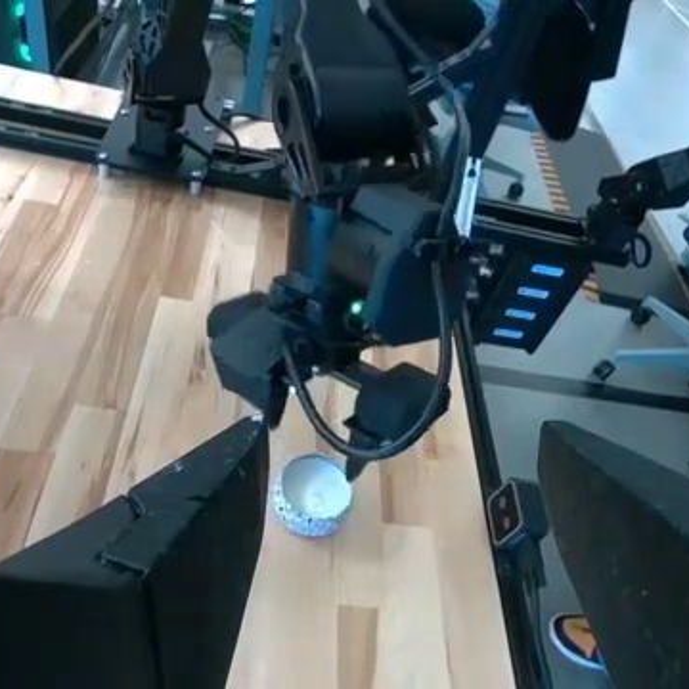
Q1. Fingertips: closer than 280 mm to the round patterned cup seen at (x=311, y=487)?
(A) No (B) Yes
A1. A

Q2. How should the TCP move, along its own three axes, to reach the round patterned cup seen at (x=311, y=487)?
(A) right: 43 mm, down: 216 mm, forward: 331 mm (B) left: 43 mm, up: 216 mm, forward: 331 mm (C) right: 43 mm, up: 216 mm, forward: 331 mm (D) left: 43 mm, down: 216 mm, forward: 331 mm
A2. D

